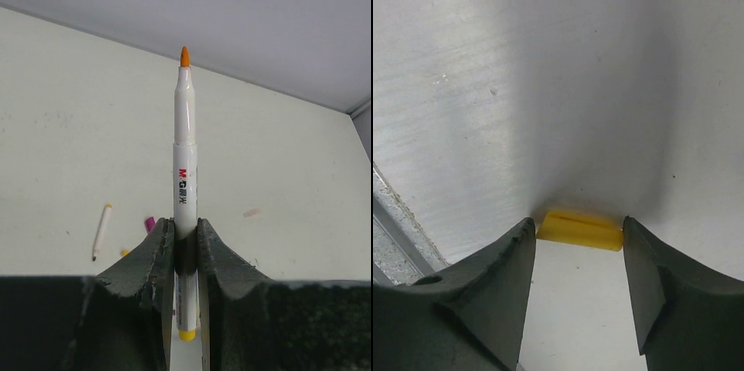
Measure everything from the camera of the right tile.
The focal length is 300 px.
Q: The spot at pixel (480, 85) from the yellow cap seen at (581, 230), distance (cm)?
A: It's about 7.6 cm.
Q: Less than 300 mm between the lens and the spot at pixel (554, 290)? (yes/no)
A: Yes.
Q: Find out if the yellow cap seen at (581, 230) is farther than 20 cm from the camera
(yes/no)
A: No.
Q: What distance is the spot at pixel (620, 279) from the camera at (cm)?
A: Roughly 17.4 cm.
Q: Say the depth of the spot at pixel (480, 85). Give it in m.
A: Its depth is about 0.117 m.
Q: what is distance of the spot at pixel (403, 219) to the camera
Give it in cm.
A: I'd estimate 15.7 cm.
